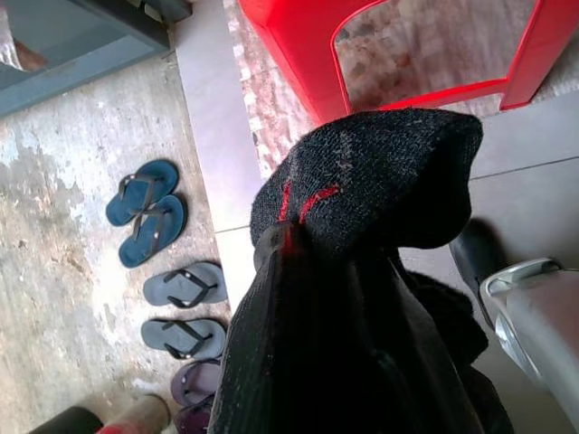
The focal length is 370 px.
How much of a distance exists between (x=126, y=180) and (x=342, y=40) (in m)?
0.568

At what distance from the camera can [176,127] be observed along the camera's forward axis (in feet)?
2.712

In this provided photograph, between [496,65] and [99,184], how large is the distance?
87.9 centimetres

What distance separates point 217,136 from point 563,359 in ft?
2.145

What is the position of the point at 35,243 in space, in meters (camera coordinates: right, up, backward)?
(-0.704, -0.069, -0.997)

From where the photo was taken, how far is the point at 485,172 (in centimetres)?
60.3

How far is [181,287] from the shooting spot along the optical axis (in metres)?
0.830

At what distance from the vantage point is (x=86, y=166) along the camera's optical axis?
0.914m

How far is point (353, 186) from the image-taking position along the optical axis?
3.13 inches

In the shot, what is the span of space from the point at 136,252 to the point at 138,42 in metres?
0.461

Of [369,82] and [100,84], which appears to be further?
[100,84]

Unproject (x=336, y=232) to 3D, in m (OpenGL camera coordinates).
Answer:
(0.009, -0.003, -0.078)

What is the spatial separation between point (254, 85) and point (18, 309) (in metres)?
0.943

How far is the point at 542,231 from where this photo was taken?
1.933 feet

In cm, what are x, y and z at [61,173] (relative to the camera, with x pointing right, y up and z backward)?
(-59.9, 11.7, -94.1)

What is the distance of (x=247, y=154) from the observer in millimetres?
724

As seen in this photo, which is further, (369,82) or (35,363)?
(35,363)

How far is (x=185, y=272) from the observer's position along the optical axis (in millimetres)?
806

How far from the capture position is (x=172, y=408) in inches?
35.66

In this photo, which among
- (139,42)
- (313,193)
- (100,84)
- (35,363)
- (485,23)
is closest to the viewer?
(313,193)

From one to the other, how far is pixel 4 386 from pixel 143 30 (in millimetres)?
1112

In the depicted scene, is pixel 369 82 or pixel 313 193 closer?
pixel 313 193

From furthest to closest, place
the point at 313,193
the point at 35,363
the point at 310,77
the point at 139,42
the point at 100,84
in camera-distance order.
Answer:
the point at 35,363 > the point at 100,84 > the point at 139,42 > the point at 310,77 > the point at 313,193
